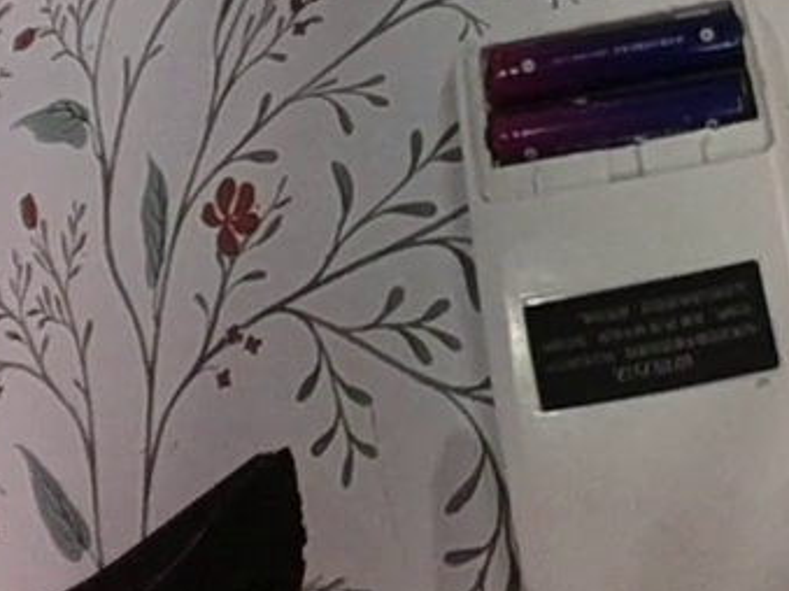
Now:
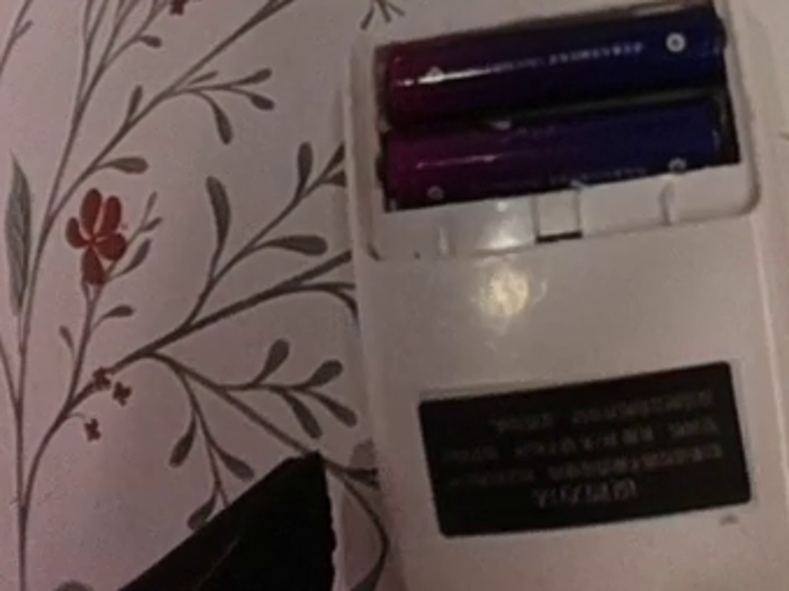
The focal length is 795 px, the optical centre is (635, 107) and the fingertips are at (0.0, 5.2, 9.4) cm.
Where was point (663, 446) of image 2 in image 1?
[711, 326]
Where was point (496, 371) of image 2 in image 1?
[582, 277]
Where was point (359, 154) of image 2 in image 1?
[472, 125]
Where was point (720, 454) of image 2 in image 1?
[754, 330]
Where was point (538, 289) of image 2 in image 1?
[612, 214]
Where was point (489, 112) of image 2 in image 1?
[569, 93]
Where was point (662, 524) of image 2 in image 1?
[712, 388]
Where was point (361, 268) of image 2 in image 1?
[476, 210]
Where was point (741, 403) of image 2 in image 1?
[768, 291]
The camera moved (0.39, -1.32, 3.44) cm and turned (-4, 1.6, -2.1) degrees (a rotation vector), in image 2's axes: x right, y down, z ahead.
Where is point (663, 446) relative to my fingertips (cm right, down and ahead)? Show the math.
In image 1: (711, 326)
Lens distortion: too large to triangulate
Depth by eye: about 8.4 cm
Right of the camera: about 0.3 cm
Down from the camera: about 3.8 cm
From the fingertips = (right, down, depth) - fingertips = (0.3, 3.8, 8.4) - (0.0, 5.2, 9.4) = (0.3, -1.4, -1.0) cm
Between the fingers? maybe
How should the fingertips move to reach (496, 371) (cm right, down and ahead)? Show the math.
In image 1: (582, 277)
Lens distortion: small
Without the rotation = (582, 277) rotated by (4, -1.6, 2.1) degrees = (555, 218)
Shift in y = 218 - 371 = -153 px
Pixels from centre = 218 - 107 = 111 px
Depth = (focal length * move down - pixels from centre * move ahead) / shift = (795 * (-1.32) - 111 * 3.44) / (-153) = (-1049.4 - 381.84) / (-153) = -1431.24 / (-153) = 9.4 cm
Right of the camera = (x - centre x) * depth / focal length = (496 - 635) * 9.4 / 795 = -1.6 cm
Down from the camera = (y - centre y) * depth / focal length = (371 - 107) * 9.4 / 795 = 3.1 cm
From the fingertips = (right, down, depth) - fingertips = (-1.6, 3.1, 9.4) - (0.0, 5.2, 9.4) = (-1.6, -2.1, 0.0) cm
Between the fingers? maybe
